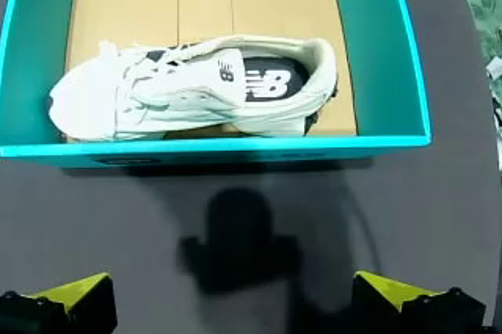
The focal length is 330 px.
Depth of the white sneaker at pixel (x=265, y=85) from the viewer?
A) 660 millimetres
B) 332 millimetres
B)

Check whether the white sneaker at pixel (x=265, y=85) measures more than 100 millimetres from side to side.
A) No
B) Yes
A)

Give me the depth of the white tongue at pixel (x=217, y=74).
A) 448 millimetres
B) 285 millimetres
B)

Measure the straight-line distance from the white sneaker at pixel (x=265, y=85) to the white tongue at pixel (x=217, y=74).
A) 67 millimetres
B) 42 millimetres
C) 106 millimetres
A)

